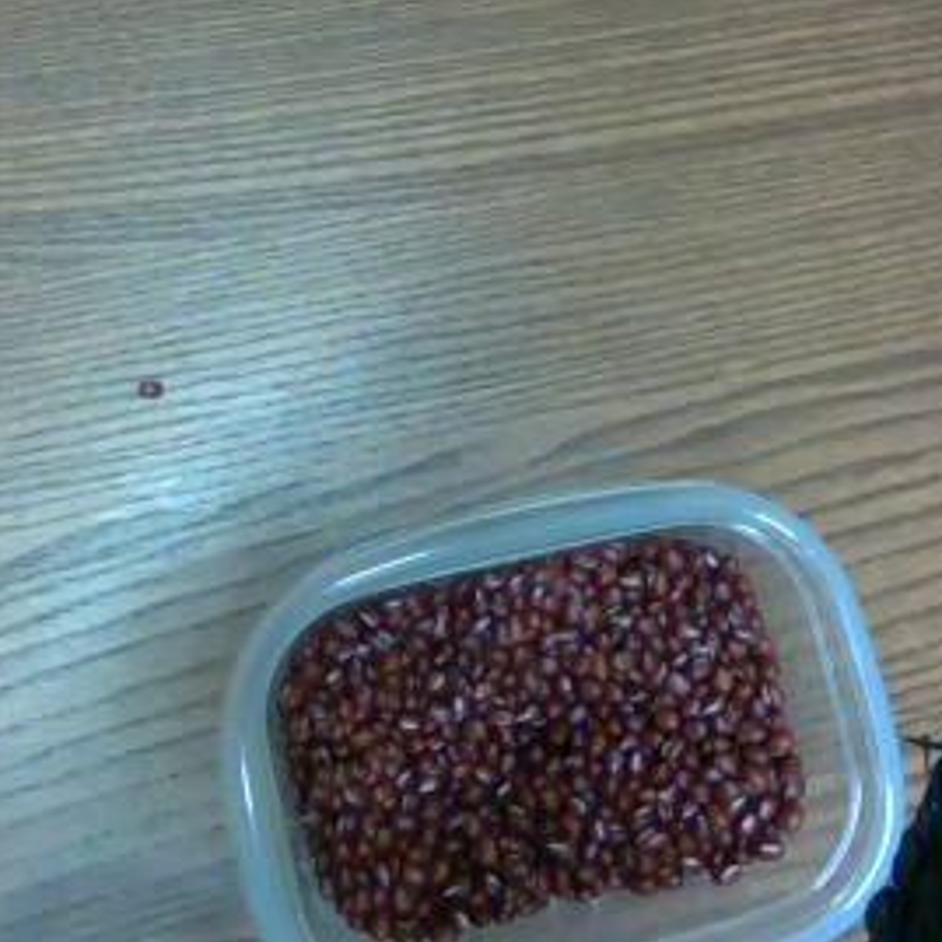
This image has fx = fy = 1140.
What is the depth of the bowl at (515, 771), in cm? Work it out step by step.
Physical span ≈ 15.8 cm
Edge pixels: (233, 839), (881, 685)
Apparent span = sqrt((881 - 233)^2 + (839 - 685)^2) = 666 px
Distance = focal length * physical span / apparent span = 1140 * 15.8 / 666 = 27.0 cm
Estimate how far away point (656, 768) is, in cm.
30.5
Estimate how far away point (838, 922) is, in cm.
26.7
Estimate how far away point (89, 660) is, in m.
0.329
